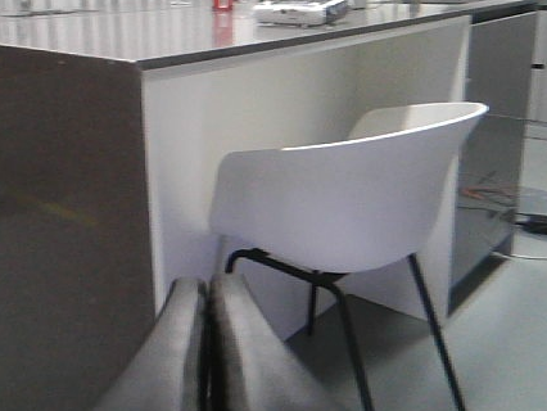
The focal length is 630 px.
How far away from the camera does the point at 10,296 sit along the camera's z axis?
47.06 inches

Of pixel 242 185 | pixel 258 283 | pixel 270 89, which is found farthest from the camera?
pixel 258 283

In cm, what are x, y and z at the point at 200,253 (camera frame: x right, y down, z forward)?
(-16.6, 11.0, 145.7)

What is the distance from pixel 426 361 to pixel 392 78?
802 millimetres

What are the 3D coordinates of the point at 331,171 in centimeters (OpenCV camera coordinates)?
(10.3, -6.1, 114.9)

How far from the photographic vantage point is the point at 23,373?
4.093ft

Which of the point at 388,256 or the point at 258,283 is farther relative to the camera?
the point at 258,283

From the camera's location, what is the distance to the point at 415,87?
185.1 centimetres

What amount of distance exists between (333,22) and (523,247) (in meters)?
1.657

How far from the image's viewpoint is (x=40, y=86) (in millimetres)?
943

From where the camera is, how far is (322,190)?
1182 millimetres

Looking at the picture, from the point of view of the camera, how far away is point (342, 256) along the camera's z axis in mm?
1290

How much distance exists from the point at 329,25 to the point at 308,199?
361 millimetres

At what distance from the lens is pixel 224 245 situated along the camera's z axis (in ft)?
4.931

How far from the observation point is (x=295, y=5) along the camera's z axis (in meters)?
1.265

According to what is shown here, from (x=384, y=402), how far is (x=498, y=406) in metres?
0.276

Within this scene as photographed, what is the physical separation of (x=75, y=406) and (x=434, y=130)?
2.652 ft

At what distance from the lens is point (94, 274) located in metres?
1.010

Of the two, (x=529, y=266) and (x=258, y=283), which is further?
(x=529, y=266)

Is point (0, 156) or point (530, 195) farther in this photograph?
point (530, 195)

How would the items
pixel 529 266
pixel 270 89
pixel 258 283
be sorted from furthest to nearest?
pixel 529 266 → pixel 258 283 → pixel 270 89

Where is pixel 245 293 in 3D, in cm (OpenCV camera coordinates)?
(-0.5, 1.5, 11.0)

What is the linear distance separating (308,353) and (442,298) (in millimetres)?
483
